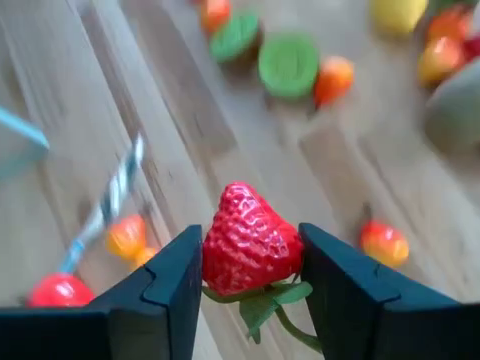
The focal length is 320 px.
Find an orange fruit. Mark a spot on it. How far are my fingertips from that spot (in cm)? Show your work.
Where the fingertips would meet: at (254, 235), depth ≈ 10.9 cm
Orange fruit: at (335, 75), depth ≈ 25.5 cm
Ahead = object depth − fingertip depth = 25.5 − 10.9 = 14.6 cm
Right of the fingertips ≈ 7.8 cm
Down from the fingertips ≈ -10.1 cm
Distance = √(ahead² + right² + down²) = √(14.6² + 7.8² + (-10.1)²) = 19.4 cm
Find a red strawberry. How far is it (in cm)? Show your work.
Location: (253, 246)
Opposite edges: (208, 284), (276, 214)
Span in the image = √((276 − 208)² + (284 − 214)²) = 98 px
Physical span ≈ 2.9 cm
Distance from the camera = focal length × physical span / span in the image = 320 × 2.9 / 98 = 9.5 cm
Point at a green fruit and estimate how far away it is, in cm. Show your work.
Location: (289, 54)
Opposite edges: (289, 33), (289, 97)
Span in the image = 97 − 33 = 64 px
Physical span ≈ 5.0 cm
Distance from the camera = focal length × physical span / span in the image = 320 × 5.0 / 64 = 25.0 cm
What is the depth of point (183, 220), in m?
0.278
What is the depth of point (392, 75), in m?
0.273
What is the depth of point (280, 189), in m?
0.269
